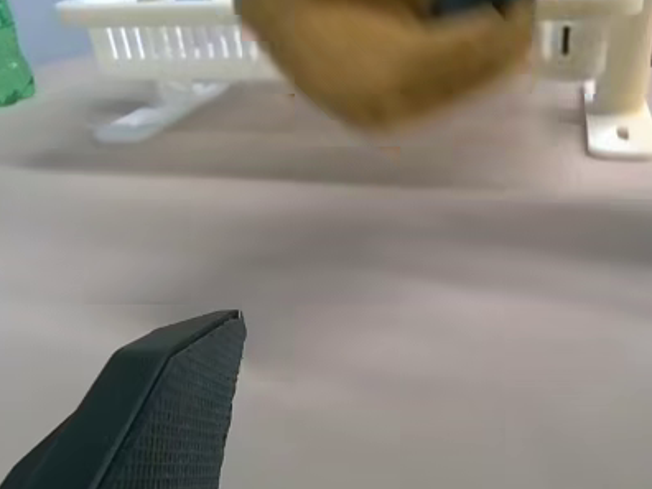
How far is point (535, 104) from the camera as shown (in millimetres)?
481

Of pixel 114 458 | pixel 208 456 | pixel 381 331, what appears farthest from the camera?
pixel 381 331

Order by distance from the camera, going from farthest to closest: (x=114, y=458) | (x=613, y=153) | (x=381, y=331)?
(x=613, y=153) > (x=381, y=331) > (x=114, y=458)

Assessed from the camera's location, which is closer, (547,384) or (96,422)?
(96,422)

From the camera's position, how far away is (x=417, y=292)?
26.5 cm

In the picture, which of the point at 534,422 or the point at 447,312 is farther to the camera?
the point at 447,312

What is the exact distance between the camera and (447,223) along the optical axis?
1.056 feet

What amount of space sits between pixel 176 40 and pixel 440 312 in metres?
0.25

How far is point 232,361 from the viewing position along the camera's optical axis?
0.323 feet

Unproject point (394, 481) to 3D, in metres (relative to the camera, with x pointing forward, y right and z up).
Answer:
(0.175, 0.019, -0.066)

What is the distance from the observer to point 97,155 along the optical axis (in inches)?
18.77

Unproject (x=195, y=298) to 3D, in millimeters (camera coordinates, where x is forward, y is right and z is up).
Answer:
(281, -54, -23)

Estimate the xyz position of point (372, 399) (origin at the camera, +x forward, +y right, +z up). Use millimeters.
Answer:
(209, 16, -51)

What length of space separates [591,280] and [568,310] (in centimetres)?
2.6

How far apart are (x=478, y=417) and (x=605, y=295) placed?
0.288 ft

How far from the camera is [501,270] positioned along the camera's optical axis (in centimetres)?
27.2

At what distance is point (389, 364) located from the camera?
22.4cm

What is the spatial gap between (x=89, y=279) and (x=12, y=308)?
34 mm

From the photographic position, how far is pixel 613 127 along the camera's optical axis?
0.41m

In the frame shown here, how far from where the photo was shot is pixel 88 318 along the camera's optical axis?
278 mm

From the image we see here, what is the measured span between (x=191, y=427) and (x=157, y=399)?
0.01 meters

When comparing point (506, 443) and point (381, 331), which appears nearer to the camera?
point (506, 443)

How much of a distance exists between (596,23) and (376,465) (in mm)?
258
